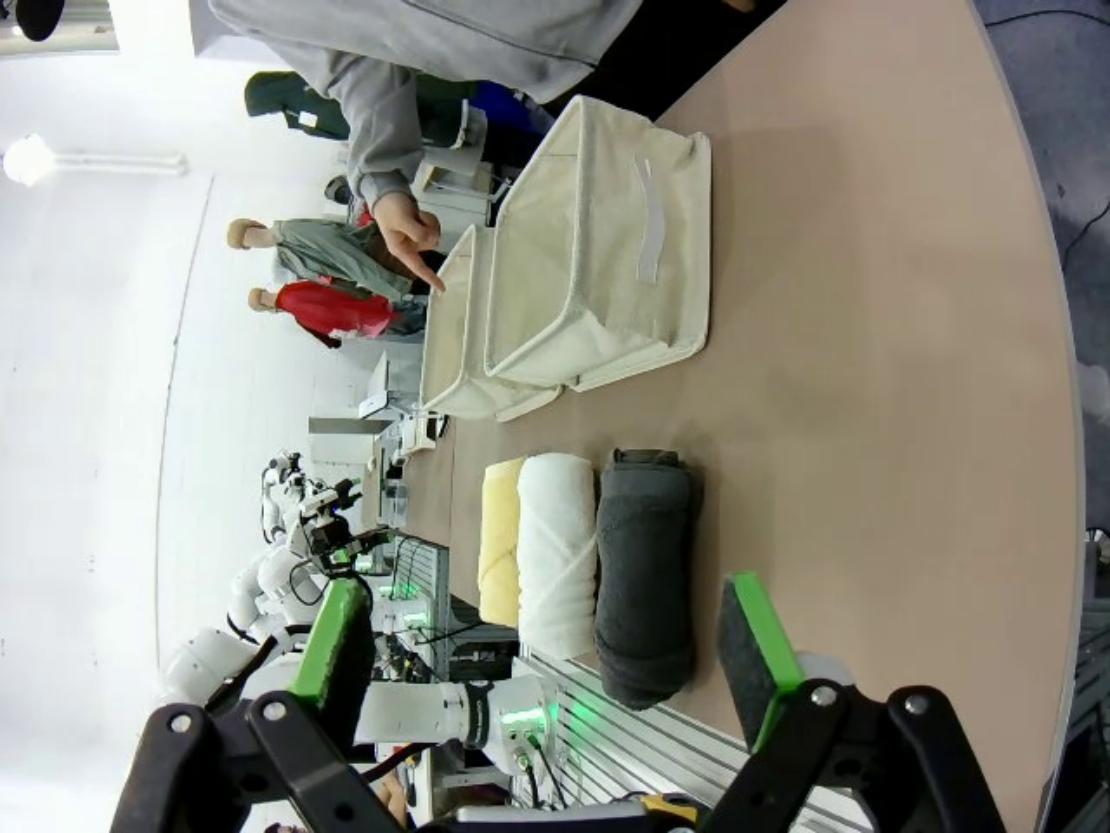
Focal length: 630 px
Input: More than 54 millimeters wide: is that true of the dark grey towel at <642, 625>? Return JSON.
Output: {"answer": true}
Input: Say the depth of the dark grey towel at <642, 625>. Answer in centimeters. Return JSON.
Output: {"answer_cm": 47.0}
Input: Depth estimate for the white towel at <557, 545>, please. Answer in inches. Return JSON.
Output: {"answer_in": 25.2}
